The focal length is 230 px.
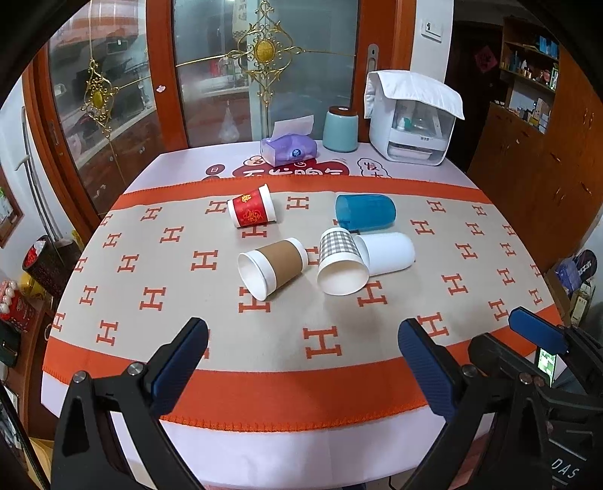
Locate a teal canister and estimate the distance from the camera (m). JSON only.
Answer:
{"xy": [340, 128], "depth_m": 0.611}

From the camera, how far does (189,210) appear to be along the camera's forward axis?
46.4 cm

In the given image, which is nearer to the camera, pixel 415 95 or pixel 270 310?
pixel 270 310

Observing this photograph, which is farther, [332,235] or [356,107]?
[356,107]

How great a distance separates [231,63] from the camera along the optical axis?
52.8cm

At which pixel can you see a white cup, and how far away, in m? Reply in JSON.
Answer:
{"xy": [387, 252], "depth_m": 0.330}

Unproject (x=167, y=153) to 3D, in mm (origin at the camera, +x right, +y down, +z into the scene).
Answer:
(-494, -379, 700)

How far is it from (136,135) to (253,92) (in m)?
1.345

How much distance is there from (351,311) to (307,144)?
18.58 inches

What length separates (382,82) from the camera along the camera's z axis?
1.507 feet

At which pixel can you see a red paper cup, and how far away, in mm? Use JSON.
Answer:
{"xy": [251, 211], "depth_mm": 393}

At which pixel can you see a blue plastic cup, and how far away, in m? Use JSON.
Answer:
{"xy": [365, 211], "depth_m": 0.391}

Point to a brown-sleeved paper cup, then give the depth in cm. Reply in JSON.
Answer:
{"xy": [271, 266], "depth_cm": 29.3}

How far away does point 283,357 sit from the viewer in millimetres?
275

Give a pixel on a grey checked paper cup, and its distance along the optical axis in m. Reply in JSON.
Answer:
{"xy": [340, 262], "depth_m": 0.298}

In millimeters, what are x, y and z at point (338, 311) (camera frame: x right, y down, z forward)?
(55, 78, 320)

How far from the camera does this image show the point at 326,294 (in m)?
0.338

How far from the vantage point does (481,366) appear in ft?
0.275

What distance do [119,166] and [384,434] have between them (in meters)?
1.839

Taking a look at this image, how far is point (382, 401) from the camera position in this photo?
0.232 m

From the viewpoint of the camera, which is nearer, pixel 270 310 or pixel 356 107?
pixel 270 310

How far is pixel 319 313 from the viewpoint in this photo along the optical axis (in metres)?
0.318

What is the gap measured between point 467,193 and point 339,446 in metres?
0.732
